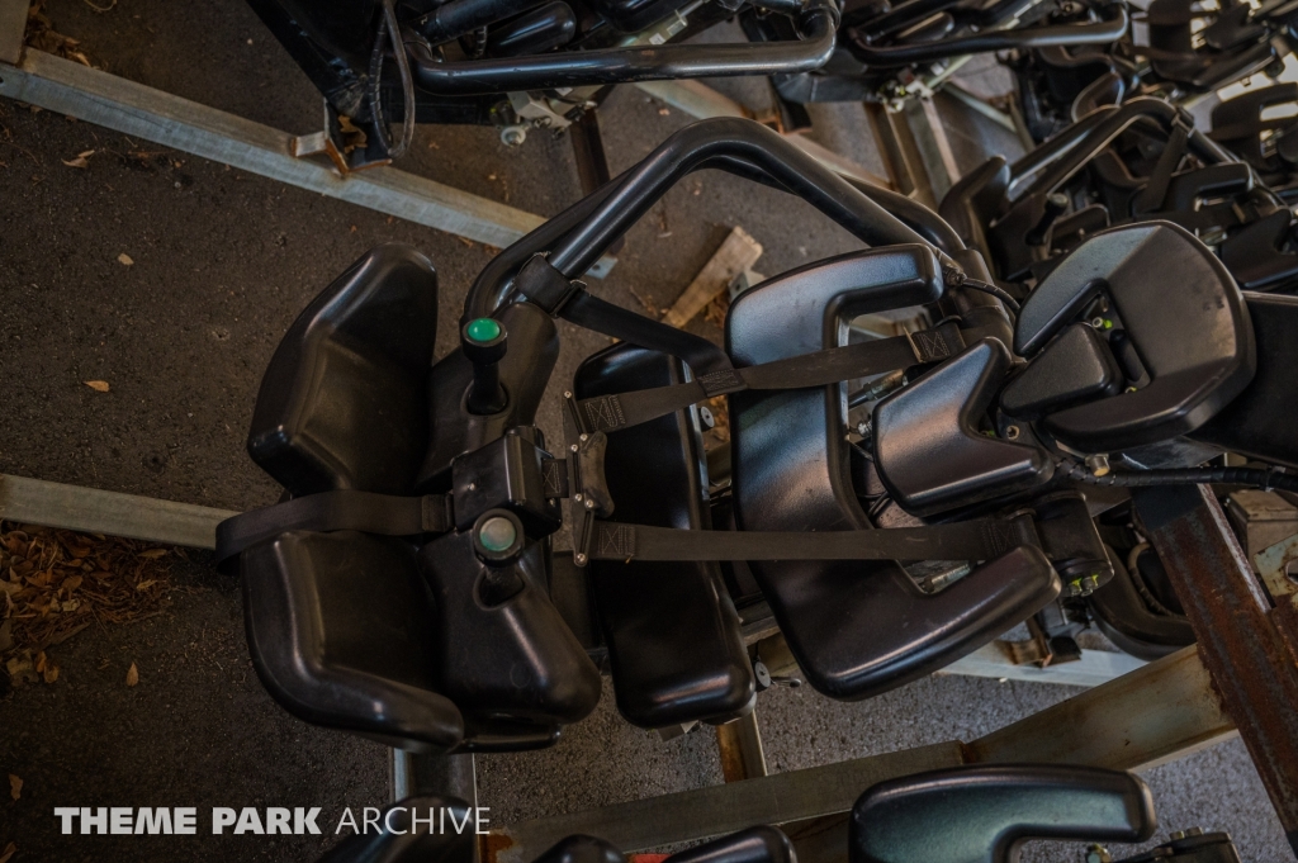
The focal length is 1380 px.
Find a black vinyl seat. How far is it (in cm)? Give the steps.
Location: (388, 588)
Edges: (326, 288), (450, 748)
Span in the image = √((450 - 326)² + (748 - 288)²) = 476 px
Physical span ≈ 45.0 cm
Depth = focal length × physical span / span in the image = 1380 × 45.0 / 476 = 130.5 cm
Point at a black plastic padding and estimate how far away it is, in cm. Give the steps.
Location: (819, 492)
Edges: (789, 274), (901, 683)
Span in the image = √((901 - 789)² + (683 - 274)²) = 424 px
Physical span ≈ 44.3 cm
Depth = focal length × physical span / span in the image = 1380 × 44.3 / 424 = 144.2 cm
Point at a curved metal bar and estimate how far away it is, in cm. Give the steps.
Location: (728, 162)
Edges: (475, 279), (934, 213)
Span in the image = √((934 - 475)² + (279 - 213)²) = 464 px
Physical span ≈ 51.7 cm
Depth = focal length × physical span / span in the image = 1380 × 51.7 / 464 = 153.8 cm
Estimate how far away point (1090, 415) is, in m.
1.304
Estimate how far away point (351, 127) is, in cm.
195.6
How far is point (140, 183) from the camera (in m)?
1.864
